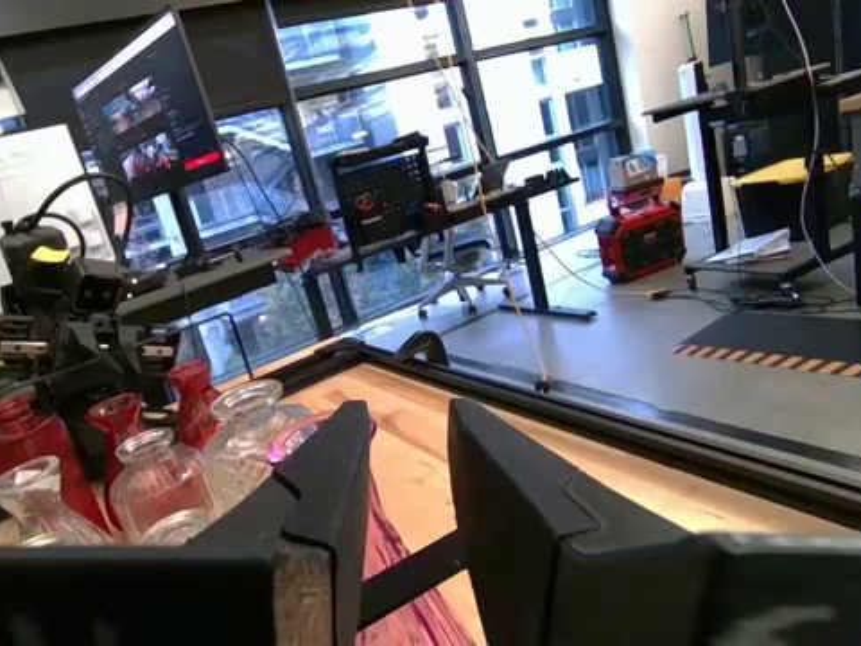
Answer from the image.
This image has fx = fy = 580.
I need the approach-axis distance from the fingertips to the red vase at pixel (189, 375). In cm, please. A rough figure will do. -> 32 cm
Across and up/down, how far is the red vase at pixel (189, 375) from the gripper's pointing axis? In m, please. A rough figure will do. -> left 0.14 m / down 0.14 m
